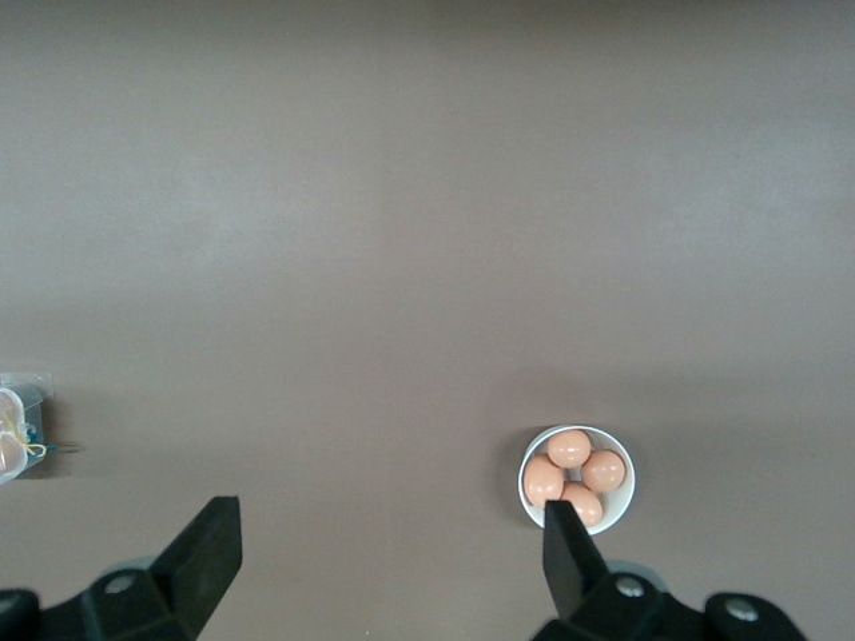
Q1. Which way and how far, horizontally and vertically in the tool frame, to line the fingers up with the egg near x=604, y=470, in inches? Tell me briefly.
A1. Go 7.4 in to the right and 5.1 in down.

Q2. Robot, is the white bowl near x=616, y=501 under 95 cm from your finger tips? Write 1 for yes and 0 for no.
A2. 1

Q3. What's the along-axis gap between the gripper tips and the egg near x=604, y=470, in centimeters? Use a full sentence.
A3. The remaining forward travel before the fingers are even with the egg near x=604, y=470 is 33.9 cm.

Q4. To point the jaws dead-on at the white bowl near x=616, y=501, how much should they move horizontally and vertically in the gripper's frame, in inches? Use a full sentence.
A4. It's 8.0 in to the right and 6.4 in down in the gripper's frame.

